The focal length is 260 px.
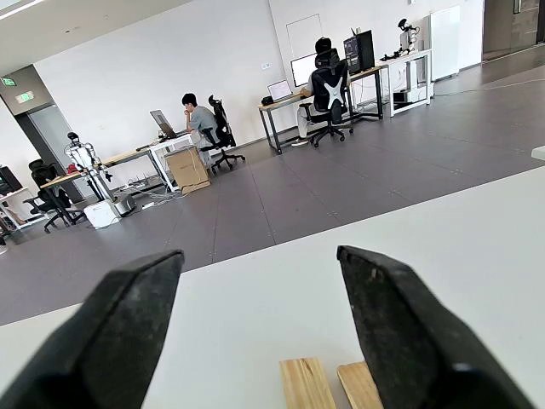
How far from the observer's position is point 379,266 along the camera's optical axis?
0.234ft

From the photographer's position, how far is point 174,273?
3.61 inches

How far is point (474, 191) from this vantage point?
41.5 cm

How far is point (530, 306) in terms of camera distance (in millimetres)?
243

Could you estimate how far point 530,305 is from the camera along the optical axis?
0.797 ft

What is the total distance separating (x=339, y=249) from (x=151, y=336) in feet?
0.23

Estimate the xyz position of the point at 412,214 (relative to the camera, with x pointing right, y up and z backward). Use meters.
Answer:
(0.232, 0.021, -0.414)

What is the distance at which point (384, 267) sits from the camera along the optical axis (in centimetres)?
7.0

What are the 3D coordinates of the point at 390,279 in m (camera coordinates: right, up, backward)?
(0.031, -0.013, -0.066)

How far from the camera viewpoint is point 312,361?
9.53 inches

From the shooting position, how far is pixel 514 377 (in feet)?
0.66

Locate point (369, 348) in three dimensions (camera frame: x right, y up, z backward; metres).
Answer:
(0.031, -0.037, -0.080)

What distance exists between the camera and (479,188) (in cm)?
41.8
